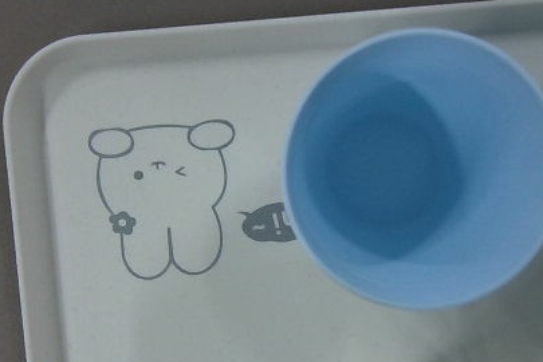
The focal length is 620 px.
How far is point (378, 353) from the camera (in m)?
0.26
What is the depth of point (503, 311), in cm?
25.5
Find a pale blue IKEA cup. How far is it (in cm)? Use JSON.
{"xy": [425, 160], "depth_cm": 25.0}
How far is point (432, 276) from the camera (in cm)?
19.5
